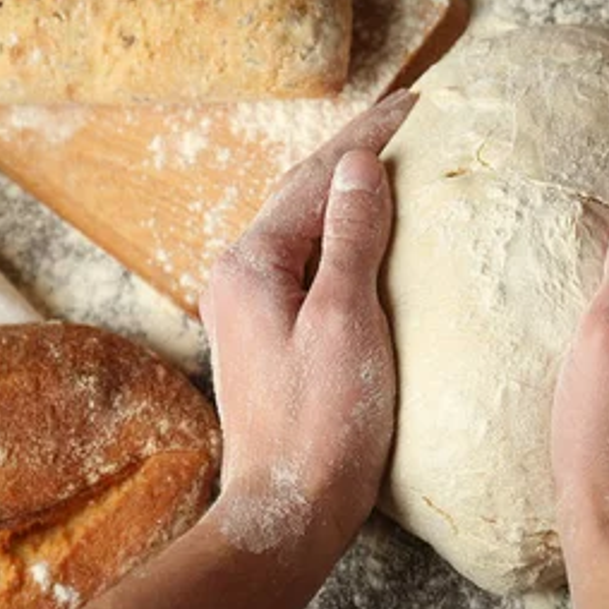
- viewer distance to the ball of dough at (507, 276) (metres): 0.683
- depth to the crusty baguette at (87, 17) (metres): 0.779
